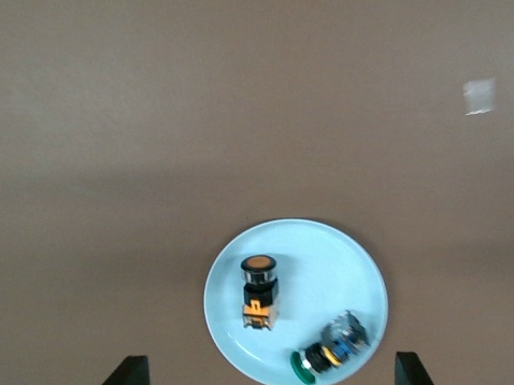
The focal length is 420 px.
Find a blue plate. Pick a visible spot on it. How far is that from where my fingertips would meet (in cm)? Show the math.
Where the fingertips would meet: pixel (275, 363), depth ≈ 16.4 cm
Blue plate: pixel (327, 275), depth ≈ 43.1 cm
Ahead = object depth - fingertip depth = 43.1 - 16.4 = 26.7 cm
Right of the fingertips ≈ 3.7 cm
Down from the fingertips ≈ 1.0 cm
Total distance = √(ahead² + right² + down²) = √(26.7² + 3.7² + 1.0²) = 27.0 cm
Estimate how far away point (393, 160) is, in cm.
40.6
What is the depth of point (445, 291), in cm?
42.8
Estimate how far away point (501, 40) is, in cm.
37.8
